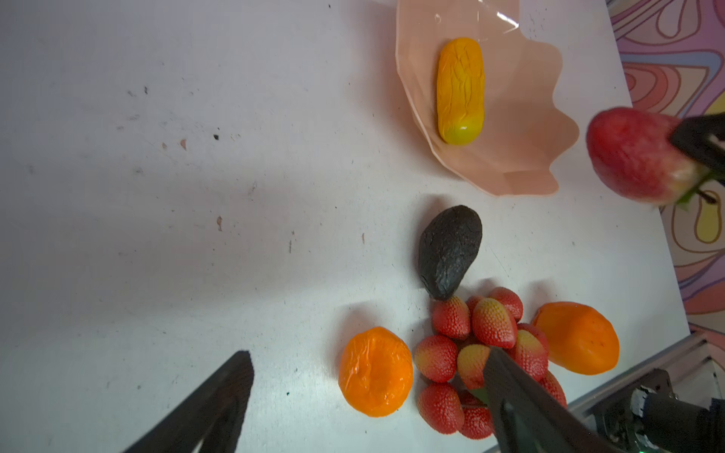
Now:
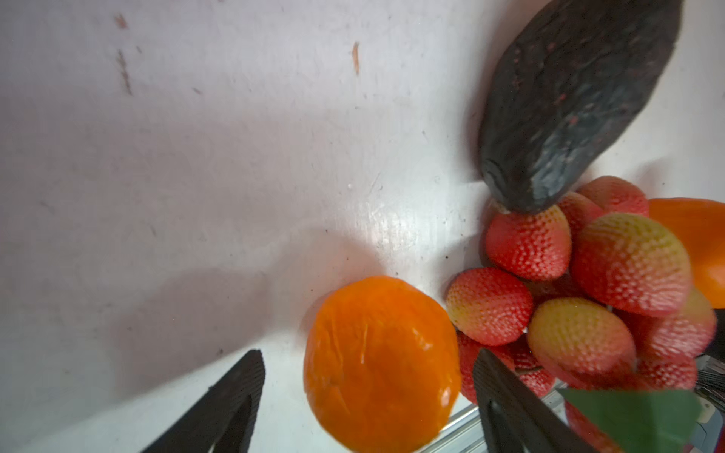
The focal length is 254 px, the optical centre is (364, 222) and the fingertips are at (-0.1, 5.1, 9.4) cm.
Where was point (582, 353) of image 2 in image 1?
[477, 369]
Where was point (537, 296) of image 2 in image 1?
[462, 349]
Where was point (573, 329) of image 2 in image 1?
[472, 357]
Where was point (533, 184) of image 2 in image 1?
[437, 283]
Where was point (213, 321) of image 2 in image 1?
[296, 350]
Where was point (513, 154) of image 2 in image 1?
[428, 272]
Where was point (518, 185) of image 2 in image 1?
[432, 285]
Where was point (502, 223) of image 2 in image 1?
[436, 308]
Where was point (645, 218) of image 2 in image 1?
[492, 299]
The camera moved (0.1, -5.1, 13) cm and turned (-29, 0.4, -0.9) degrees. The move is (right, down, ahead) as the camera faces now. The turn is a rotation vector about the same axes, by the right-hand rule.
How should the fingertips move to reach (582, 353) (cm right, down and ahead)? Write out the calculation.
Match in image 1: (477, 369)
Lens distortion: small
Corrected for the turn = (477, 369) rotated by (29, -0.4, 0.9) degrees = (459, 228)
Disparity in y = 228 - 353 = -125 px
Pixels from centre = 228 - 222 = 6 px
Depth = (focal length * move down - pixels from centre * move ahead) / disparity = (254 * (-5.1) - 6 * 13) / (-125) = (-1295.4 - 78) / (-125) = -1373.4 / (-125) = 11.0 cm
Right of the camera ~ 9.4 cm
Down from the camera ~ 5.3 cm
Offset = (right, down, depth) - fingertips = (9.4, 5.3, 11.0) - (-0.1, 5.1, 9.4) = (9.5, 0.2, 1.6) cm
Between the fingers? no
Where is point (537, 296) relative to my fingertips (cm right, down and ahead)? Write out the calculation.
Match in image 1: (462, 349)
Lens distortion: small
Corrected for the turn = (462, 349) rotated by (29, -0.4, 0.9) degrees = (449, 212)
Disparity in x = 449 - 537 = -88 px
Pixels from centre = 449 - 364 = 85 px
Depth = (focal length * move right - pixels from centre * move ahead) / disparity = (254 * 0.1 - 85 * 13) / (-88) = (25.4 - 1105) / (-88) = -1079.6 / (-88) = 12.3 cm
Right of the camera ~ 8.4 cm
Down from the camera ~ 3.3 cm
Offset = (right, down, depth) - fingertips = (8.4, 3.3, 12.3) - (-0.1, 5.1, 9.4) = (8.5, -1.8, 2.9) cm
Between the fingers? no
